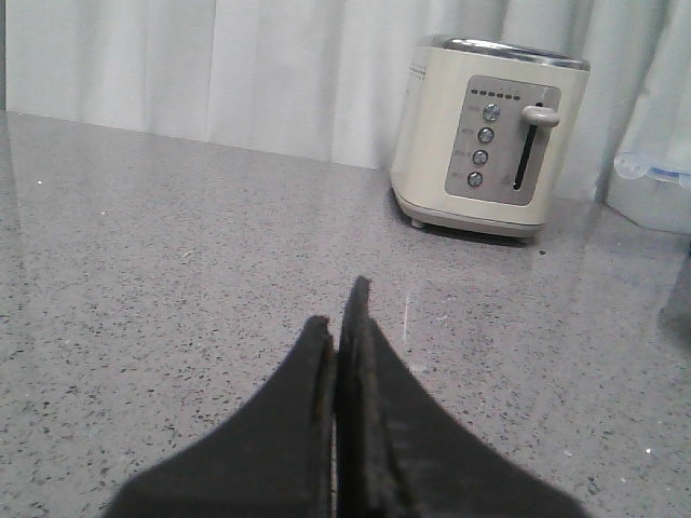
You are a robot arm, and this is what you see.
Judging from the image, how far is the surface at x=596, y=39 from the surface at x=615, y=258? Use cm.
32.3 centimetres

How far are the surface at x=108, y=359 and the surface at x=234, y=486 from each other? Use cm.
23.4 centimetres

What's the depth to the surface at x=234, y=486? Use cm.
5.8 centimetres

Which is the closer of the two, the surface at x=558, y=221 or the surface at x=615, y=258?
the surface at x=615, y=258

Tell me how far into the scene the surface at x=596, y=39 sits, measured from the camera. Use cm.
69.4 centimetres

Report the depth value at the surface at x=373, y=494. Use cm.
6.5 centimetres

